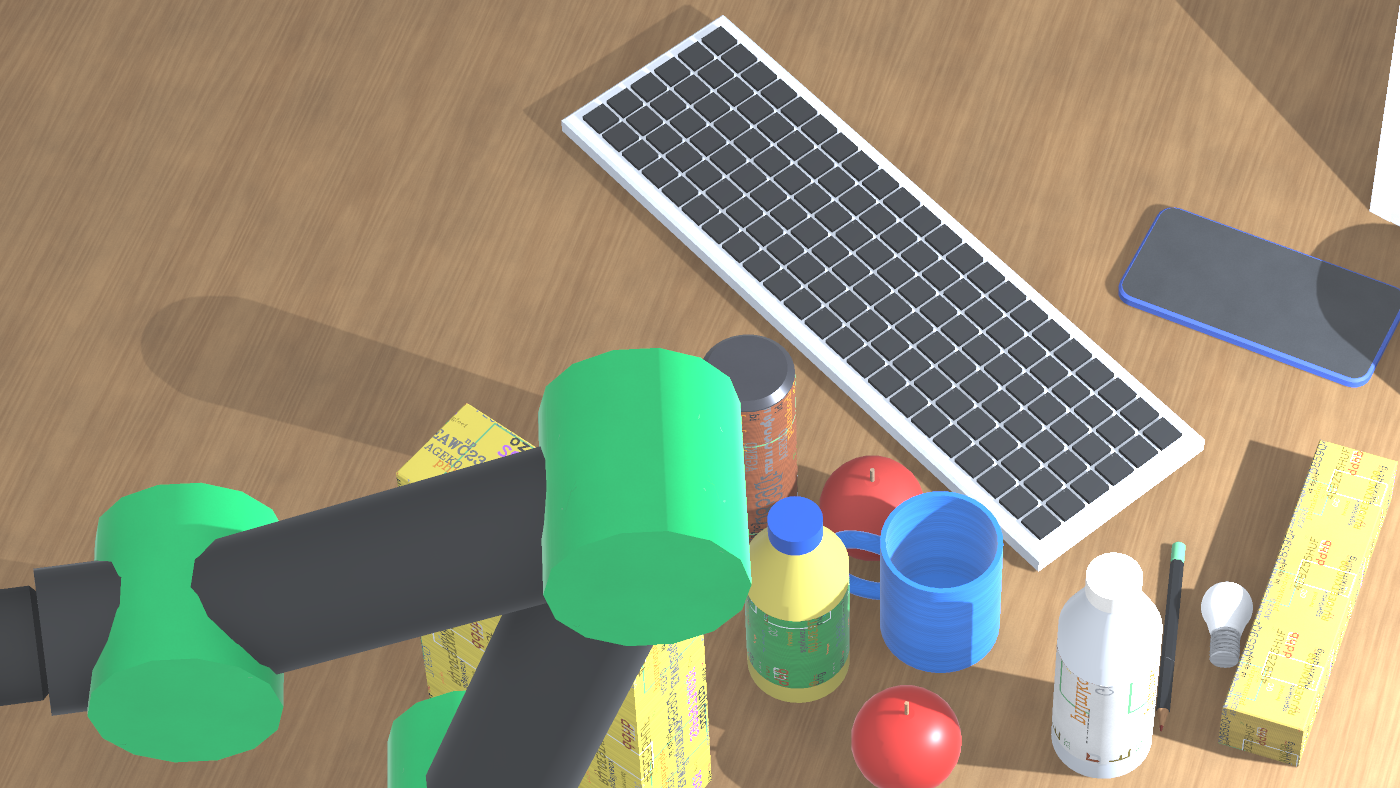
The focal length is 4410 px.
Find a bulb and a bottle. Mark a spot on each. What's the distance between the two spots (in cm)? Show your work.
Bulb: pixel (1226, 621), depth ≈ 246.7 cm
Bottle: pixel (798, 605), depth ≈ 239.3 cm
Offset in the image plane ≈ 24.1 cm
Depth offset = 246.7 - 239.3 = 7.4 cm
Total distance = √(offset in the image plane² + depth offset²) = √(24.1² + 7.4²) = 25.2 cm
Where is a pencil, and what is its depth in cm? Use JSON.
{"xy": [1170, 632], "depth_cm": 248.3}
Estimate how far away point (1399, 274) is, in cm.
263.7
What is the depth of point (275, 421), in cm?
259.8
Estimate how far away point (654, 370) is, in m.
1.99
